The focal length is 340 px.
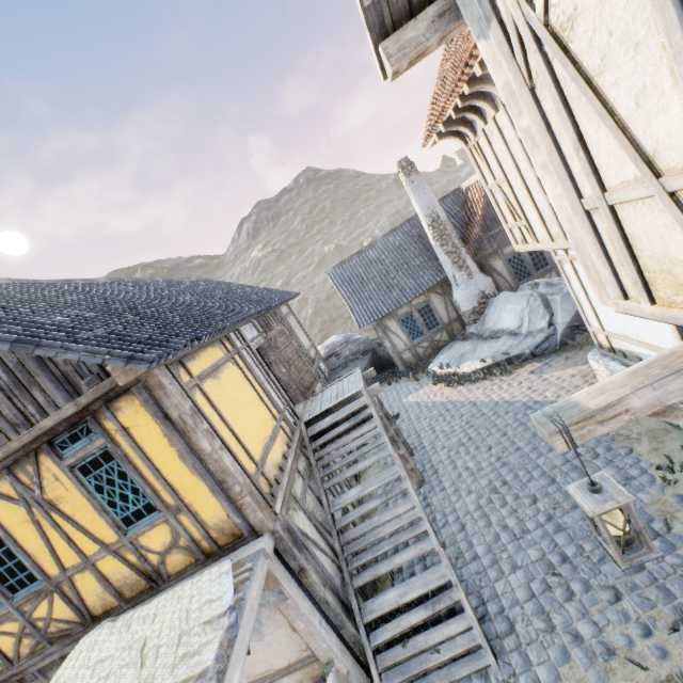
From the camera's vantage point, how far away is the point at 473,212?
48.6 feet

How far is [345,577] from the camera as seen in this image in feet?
19.7

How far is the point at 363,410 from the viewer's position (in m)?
8.29

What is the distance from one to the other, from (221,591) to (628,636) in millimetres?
5042

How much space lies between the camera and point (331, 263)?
7112 centimetres

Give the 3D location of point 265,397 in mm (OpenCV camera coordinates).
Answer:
(-1680, 1234, 7520)

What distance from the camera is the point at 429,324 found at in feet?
51.9

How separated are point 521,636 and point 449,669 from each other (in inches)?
44.0

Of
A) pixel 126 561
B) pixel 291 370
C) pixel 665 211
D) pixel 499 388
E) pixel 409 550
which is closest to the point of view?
pixel 665 211

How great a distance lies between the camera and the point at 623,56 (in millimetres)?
1832

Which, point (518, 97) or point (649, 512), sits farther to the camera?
point (649, 512)

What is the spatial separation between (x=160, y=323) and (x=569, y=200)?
5.36 metres

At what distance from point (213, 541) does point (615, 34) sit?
6547 mm

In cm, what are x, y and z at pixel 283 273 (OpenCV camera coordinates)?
(-1327, -1547, 7794)

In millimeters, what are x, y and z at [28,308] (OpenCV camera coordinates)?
(-4597, -478, 5012)

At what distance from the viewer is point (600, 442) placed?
6.91m

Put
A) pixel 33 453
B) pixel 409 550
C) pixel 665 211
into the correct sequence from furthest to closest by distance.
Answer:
pixel 409 550
pixel 33 453
pixel 665 211

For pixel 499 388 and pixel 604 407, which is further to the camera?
pixel 499 388

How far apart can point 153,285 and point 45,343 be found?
23.6 feet

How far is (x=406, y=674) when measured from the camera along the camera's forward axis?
499cm

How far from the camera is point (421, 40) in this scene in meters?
3.13

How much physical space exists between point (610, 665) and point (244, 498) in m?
4.97

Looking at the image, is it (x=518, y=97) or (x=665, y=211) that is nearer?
(x=665, y=211)
